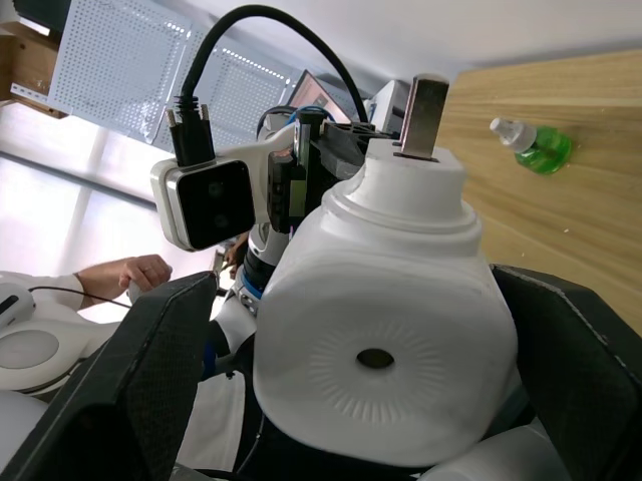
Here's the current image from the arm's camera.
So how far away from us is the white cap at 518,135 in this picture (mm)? roughly 378mm
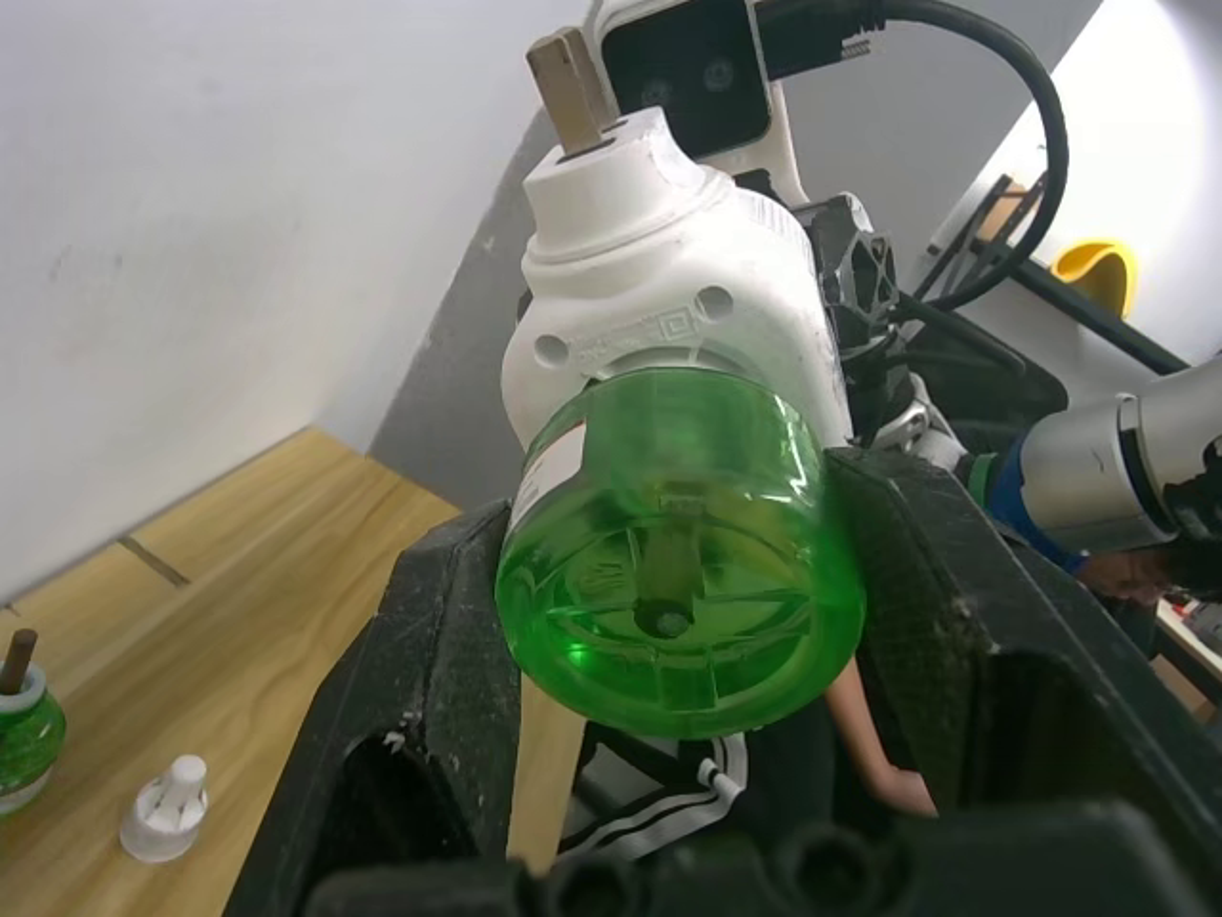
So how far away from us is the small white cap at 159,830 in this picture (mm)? roughly 265mm
